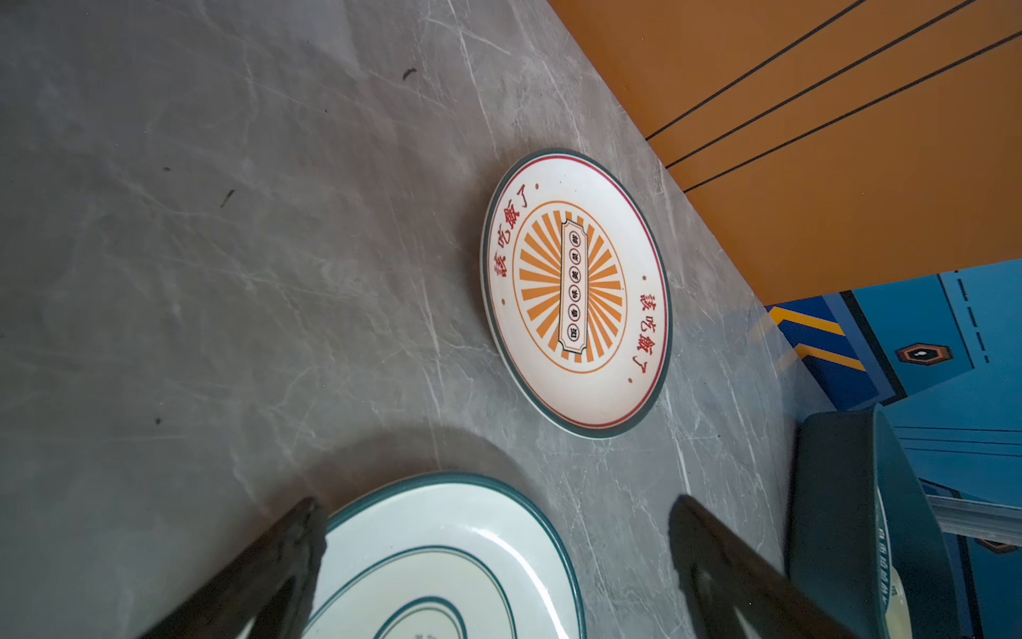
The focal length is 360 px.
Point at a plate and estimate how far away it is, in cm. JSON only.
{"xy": [573, 278], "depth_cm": 25.0}
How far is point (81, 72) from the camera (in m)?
0.127
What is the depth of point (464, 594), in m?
0.169
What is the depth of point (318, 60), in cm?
17.7
